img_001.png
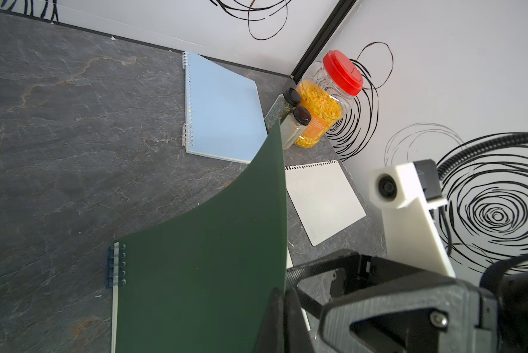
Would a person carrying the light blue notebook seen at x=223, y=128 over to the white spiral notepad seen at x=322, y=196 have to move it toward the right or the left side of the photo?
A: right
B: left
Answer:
A: right
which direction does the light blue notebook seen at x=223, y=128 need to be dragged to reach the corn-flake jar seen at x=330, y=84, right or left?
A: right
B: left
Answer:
A: right
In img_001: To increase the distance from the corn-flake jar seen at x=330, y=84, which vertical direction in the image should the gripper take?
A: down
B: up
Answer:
A: down
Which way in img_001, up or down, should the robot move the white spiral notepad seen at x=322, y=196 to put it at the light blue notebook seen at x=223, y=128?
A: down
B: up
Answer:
B: up
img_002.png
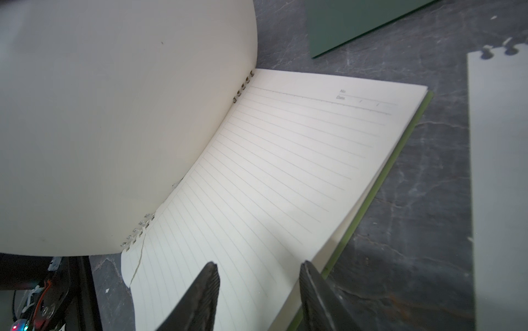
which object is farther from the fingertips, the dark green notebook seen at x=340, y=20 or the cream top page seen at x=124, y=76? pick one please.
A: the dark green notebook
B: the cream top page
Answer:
A: the dark green notebook
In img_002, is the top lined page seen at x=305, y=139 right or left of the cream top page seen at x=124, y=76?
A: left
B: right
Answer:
B: right
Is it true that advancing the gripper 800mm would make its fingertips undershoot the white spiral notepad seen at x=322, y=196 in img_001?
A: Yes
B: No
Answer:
B: No
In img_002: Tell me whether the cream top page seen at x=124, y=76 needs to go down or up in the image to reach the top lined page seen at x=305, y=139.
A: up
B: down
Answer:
B: down
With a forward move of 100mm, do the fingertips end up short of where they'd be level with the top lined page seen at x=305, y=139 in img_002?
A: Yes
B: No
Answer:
B: No
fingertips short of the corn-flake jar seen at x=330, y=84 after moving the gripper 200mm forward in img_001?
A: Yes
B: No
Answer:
A: Yes
